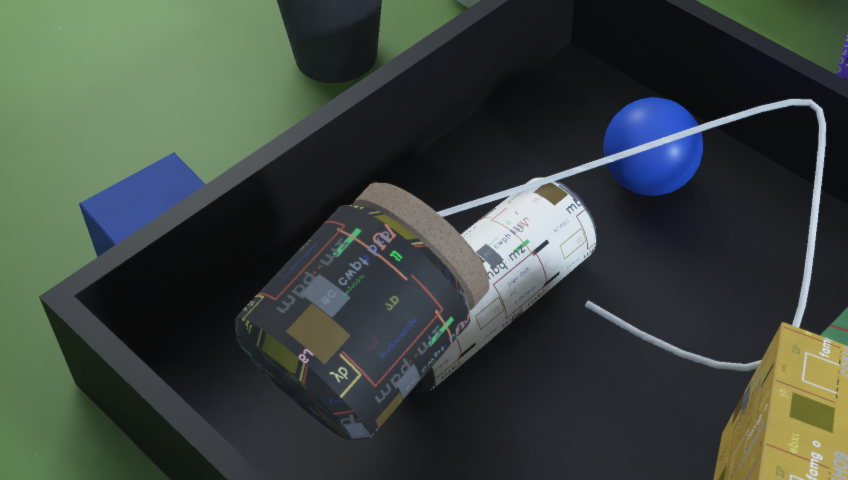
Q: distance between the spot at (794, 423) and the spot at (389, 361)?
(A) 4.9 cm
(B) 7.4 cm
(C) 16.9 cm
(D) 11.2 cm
C
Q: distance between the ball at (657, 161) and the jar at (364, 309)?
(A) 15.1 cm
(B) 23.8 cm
B
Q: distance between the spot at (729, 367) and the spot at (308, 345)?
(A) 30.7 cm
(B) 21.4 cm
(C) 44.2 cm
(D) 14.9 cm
B
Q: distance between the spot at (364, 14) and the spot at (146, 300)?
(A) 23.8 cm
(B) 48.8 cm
A
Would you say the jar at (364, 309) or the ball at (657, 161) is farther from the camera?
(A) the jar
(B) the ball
B
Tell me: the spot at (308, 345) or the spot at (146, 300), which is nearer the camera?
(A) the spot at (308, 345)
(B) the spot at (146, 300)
A
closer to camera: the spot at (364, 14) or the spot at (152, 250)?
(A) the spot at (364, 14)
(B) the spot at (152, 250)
B
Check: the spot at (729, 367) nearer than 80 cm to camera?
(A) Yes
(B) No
A
